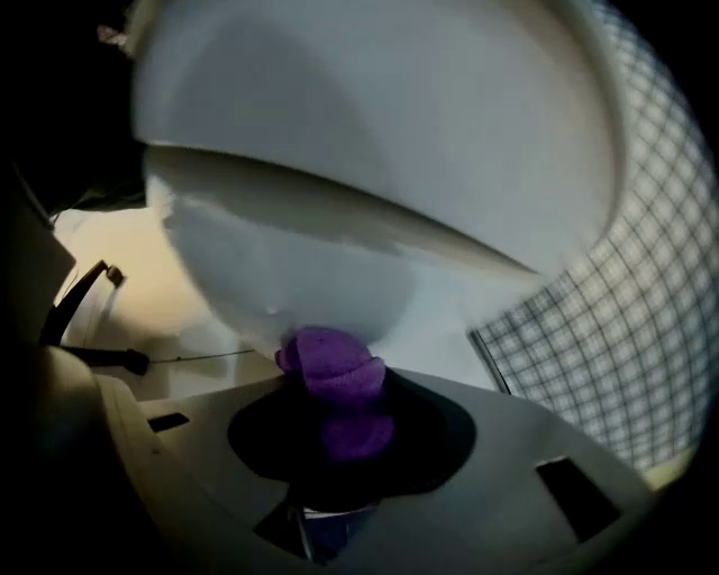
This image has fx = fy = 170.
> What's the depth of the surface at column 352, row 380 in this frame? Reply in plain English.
The surface at column 352, row 380 has a depth from the camera of 2.9 inches.
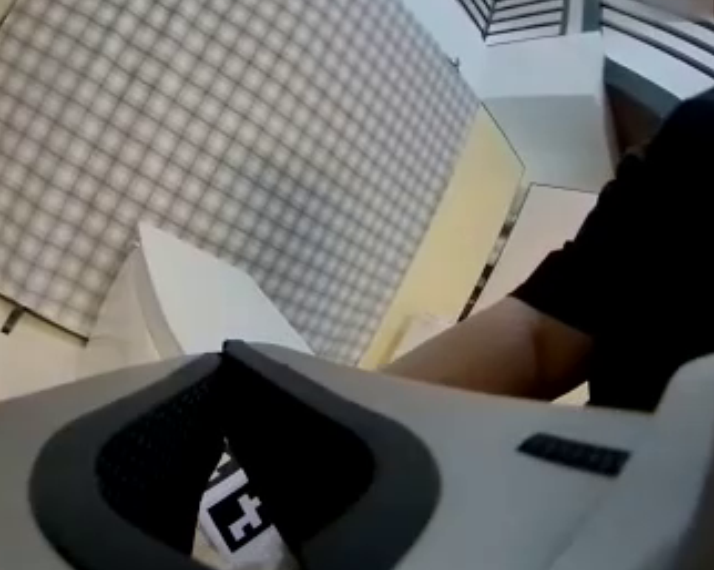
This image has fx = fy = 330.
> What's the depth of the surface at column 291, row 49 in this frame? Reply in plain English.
The surface at column 291, row 49 has a depth from the camera of 37.3 inches.
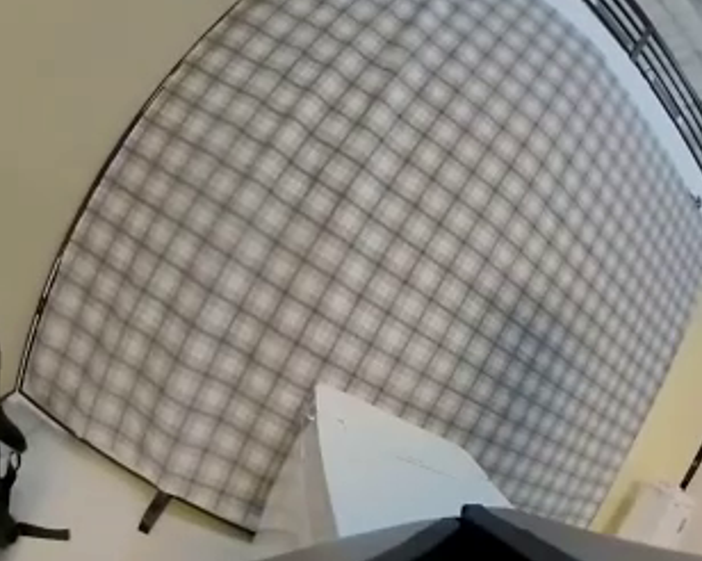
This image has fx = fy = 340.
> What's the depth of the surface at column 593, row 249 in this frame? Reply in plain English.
The surface at column 593, row 249 has a depth from the camera of 35.6 inches.
